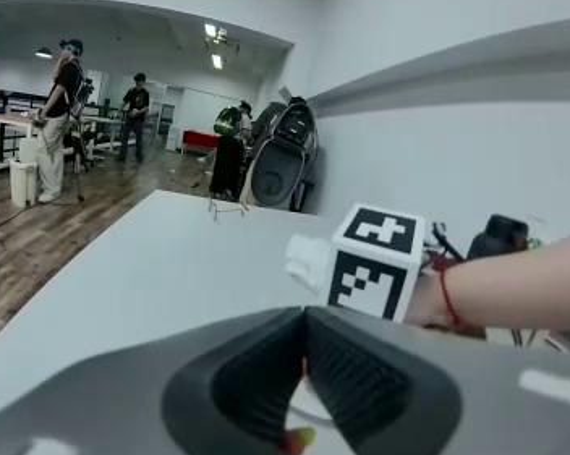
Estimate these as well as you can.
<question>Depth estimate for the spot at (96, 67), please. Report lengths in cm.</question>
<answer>Roughly 284.9 cm.</answer>
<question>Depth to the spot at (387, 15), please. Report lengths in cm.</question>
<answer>Its depth is about 87.3 cm.</answer>
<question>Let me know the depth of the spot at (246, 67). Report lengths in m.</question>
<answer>Approximately 3.440 m.</answer>
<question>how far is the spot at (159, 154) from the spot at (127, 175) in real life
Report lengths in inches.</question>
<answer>About 46.9 in.</answer>
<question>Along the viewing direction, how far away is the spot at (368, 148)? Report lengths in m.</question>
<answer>I'd say 1.254 m.</answer>
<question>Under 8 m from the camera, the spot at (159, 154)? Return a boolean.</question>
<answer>true</answer>
